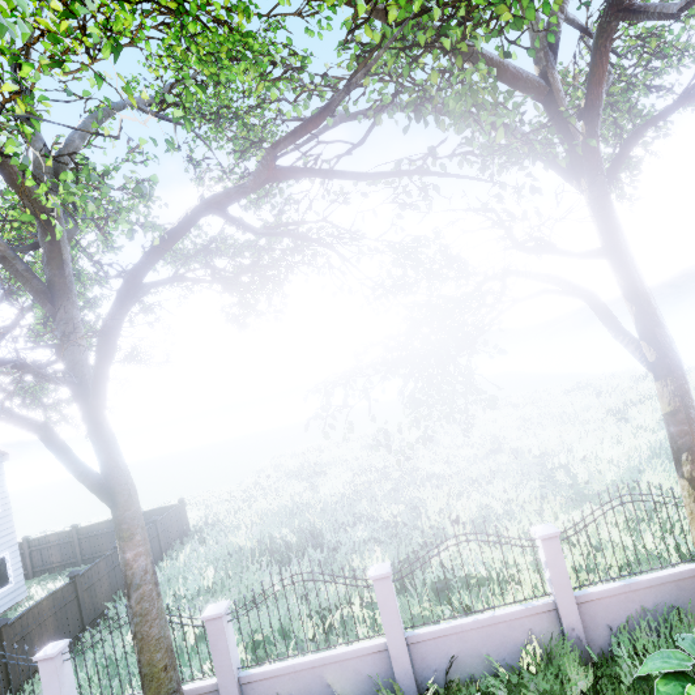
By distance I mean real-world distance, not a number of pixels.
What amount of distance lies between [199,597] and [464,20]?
1630 cm

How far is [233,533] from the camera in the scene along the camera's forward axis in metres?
19.3

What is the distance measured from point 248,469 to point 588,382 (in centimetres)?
3257

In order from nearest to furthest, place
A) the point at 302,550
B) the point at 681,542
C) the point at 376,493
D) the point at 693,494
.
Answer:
the point at 693,494, the point at 681,542, the point at 302,550, the point at 376,493

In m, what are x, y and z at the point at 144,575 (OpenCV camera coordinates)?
(-3.62, 4.09, 7.74)

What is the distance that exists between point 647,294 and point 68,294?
10.3m

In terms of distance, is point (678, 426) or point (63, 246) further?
point (63, 246)

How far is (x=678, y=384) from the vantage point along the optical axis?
6710 mm

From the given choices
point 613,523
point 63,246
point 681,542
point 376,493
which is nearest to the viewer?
point 63,246

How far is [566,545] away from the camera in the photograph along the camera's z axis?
11.5 meters

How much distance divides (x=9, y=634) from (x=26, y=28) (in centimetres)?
1408

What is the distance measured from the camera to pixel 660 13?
322cm

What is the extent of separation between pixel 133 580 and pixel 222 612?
1752 mm

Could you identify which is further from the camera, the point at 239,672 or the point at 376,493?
the point at 376,493

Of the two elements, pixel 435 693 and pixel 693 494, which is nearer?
pixel 693 494

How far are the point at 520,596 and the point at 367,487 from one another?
1277 cm

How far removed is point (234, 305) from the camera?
35.3ft

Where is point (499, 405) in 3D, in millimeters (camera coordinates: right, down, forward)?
(13384, 5068, 35891)

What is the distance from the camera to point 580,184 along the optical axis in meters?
7.44

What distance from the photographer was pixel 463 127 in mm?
4007

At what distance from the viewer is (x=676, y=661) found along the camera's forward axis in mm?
6440

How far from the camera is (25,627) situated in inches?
465

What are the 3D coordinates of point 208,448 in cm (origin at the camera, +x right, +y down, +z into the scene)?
(-2306, 1694, 7155)
